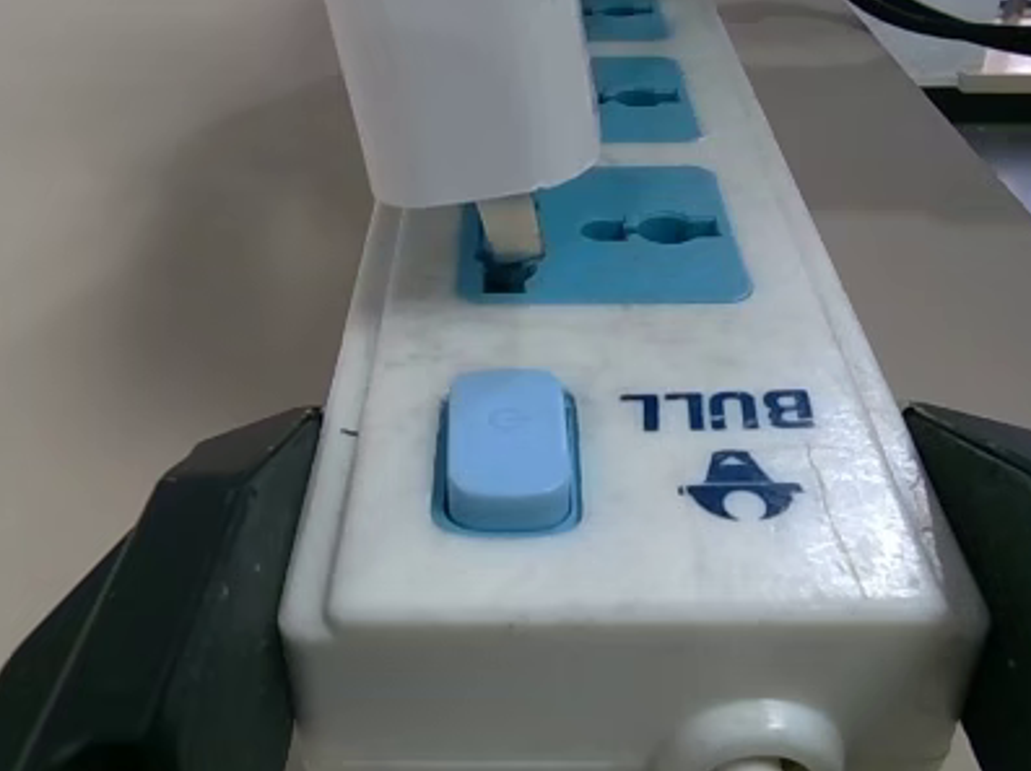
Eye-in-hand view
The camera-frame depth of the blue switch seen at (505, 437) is 0.091 m.
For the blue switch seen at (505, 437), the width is 0.011 m.
